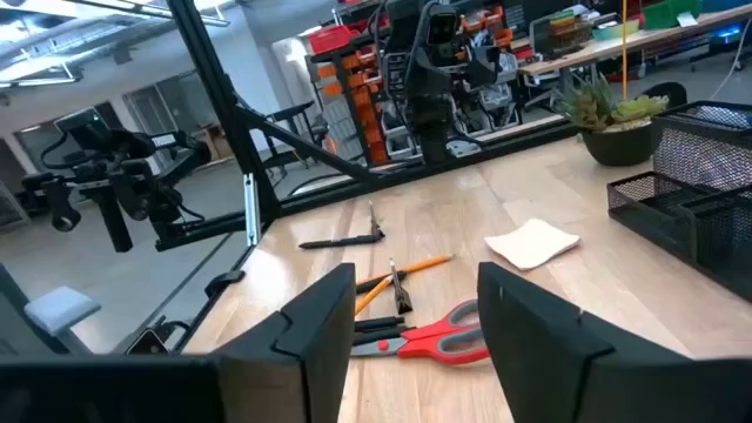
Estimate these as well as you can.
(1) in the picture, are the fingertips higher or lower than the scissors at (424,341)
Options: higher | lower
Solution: higher
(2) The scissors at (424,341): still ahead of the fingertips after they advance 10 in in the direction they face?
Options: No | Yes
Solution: No
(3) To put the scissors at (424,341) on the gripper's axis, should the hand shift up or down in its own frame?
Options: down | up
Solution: down
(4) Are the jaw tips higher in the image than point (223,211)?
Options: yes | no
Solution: no
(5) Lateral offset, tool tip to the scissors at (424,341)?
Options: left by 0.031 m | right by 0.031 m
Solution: right by 0.031 m
